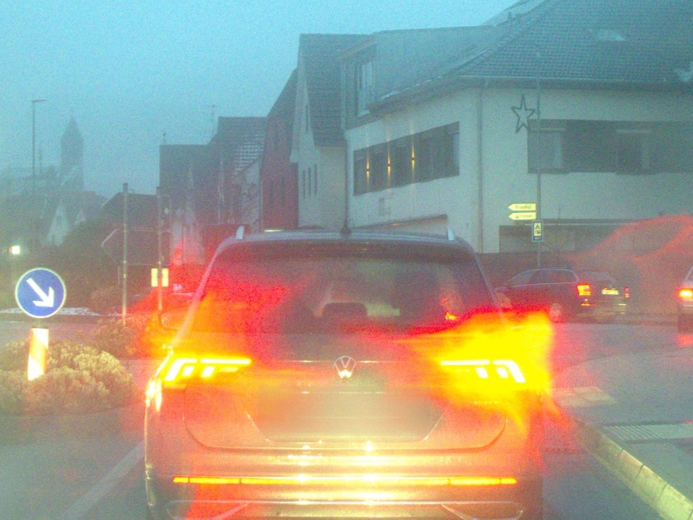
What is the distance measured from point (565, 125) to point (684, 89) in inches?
165

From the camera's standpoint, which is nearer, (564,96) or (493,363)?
(493,363)

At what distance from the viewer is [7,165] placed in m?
15.5

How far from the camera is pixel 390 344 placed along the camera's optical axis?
7.78 m

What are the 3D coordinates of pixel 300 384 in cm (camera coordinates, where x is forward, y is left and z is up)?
(771, 19, -51)

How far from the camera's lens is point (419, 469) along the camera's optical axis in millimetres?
7660

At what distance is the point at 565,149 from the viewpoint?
60.3 meters

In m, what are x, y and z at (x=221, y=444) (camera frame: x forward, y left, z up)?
(7.69, 0.52, -0.75)

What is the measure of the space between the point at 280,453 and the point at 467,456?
30.4 inches

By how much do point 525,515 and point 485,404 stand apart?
489mm

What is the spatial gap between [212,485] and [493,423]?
1.20m

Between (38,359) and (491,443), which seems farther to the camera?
(38,359)

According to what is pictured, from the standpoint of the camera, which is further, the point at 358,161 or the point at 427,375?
the point at 358,161

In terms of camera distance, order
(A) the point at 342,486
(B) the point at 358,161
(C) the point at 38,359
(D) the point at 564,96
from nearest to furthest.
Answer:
1. (A) the point at 342,486
2. (C) the point at 38,359
3. (D) the point at 564,96
4. (B) the point at 358,161

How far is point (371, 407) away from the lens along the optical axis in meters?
7.75

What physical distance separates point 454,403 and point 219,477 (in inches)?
40.2

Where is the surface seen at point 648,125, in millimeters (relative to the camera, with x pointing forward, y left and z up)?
(60898, -9840, 4353)

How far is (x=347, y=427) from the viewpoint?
7.72 m

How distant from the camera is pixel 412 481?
25.1 feet

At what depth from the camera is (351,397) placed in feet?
25.4

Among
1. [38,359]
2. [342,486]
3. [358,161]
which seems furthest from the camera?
[358,161]

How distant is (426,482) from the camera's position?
7662 mm

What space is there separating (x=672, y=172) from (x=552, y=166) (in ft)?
13.4
